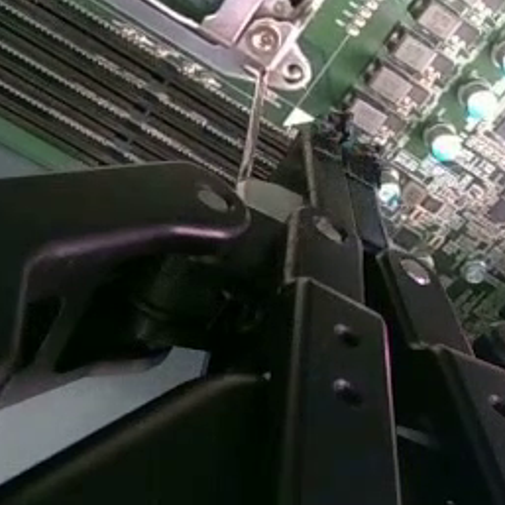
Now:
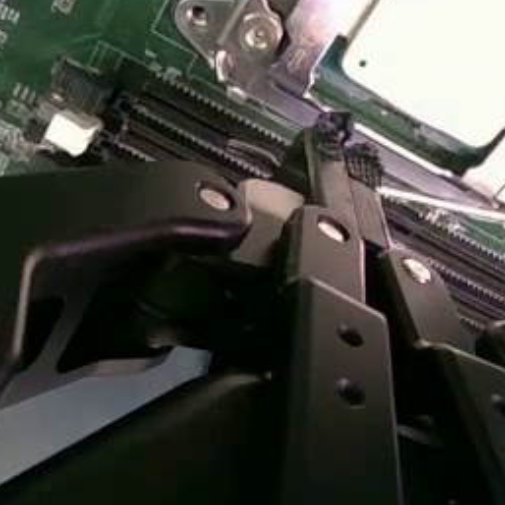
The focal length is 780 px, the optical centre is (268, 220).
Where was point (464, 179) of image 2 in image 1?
[204, 27]
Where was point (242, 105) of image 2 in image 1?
out of view
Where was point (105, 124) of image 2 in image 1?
out of view
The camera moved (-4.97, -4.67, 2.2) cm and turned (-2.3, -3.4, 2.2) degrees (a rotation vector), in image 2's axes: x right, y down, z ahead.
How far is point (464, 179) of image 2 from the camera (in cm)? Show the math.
In image 1: (204, 27)
Lens distortion: small
Corrected for the turn = (204, 27) rotated by (2.3, 3.4, -2.2) degrees = (242, -4)
Parallax in x = 242 - 464 = -222 px
Pixels from centre = 242 - 268 = -26 px
Depth = (focal length × move right - pixels from centre × move ahead) / parallax = (780 × (-4.97) - (-26) × 2.2) / (-222) = (-3876.6 - (-57.2)) / (-222) = -3819.4 / (-222) = 17.2 cm
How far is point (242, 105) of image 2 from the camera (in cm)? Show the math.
In image 1: out of view, so can't triangulate
Depth ≈ 17.1 cm
